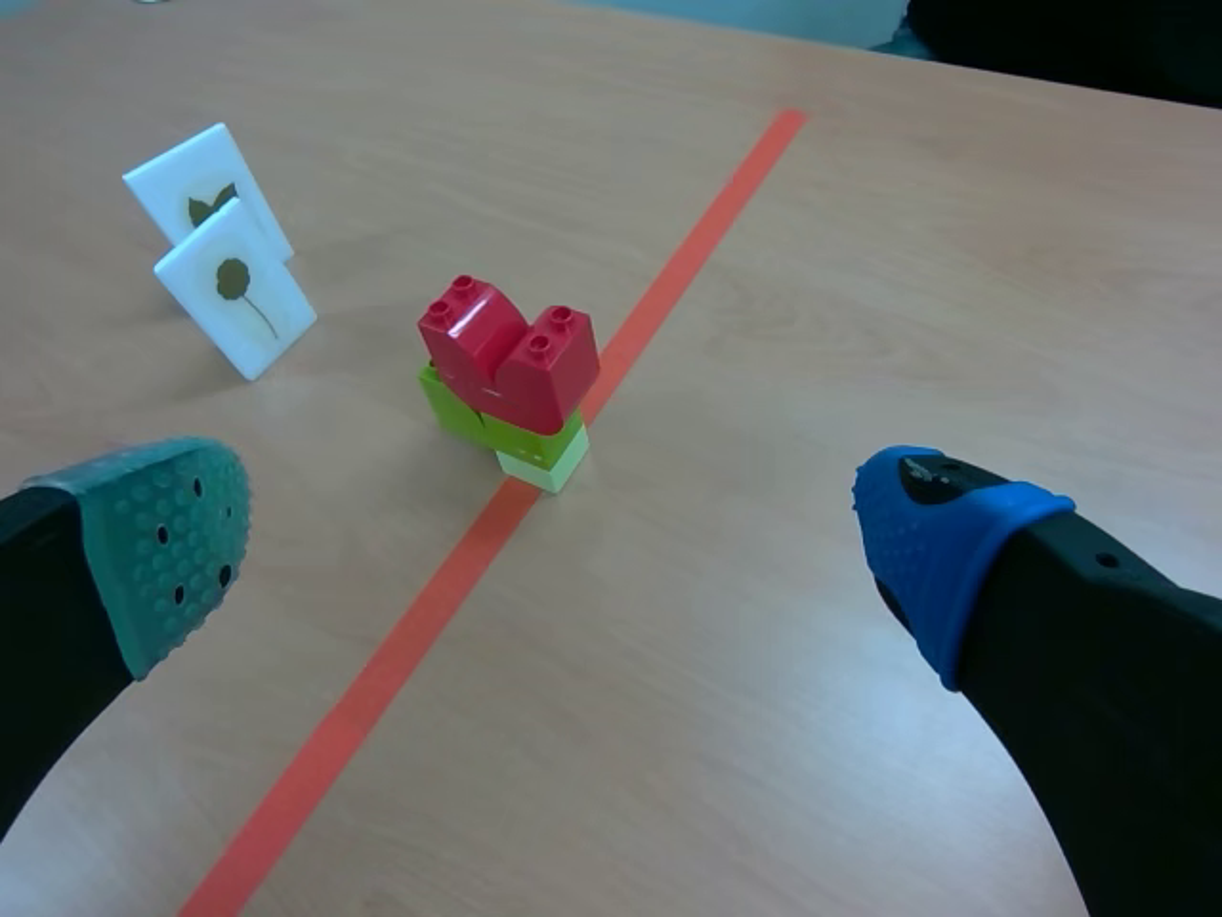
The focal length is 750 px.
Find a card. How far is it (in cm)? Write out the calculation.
Pixel: (226, 276)
Edges: (199, 326), (277, 258)
Apparent span = √((277 − 199)² + (326 − 258)²) = 103 px
True span ≈ 5.8 cm
Distance from the camera = focal length × true span ÷ apparent span = 750 × 5.8 ÷ 103 = 42.2 cm
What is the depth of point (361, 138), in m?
0.572
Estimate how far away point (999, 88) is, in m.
0.533
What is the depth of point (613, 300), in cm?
44.4
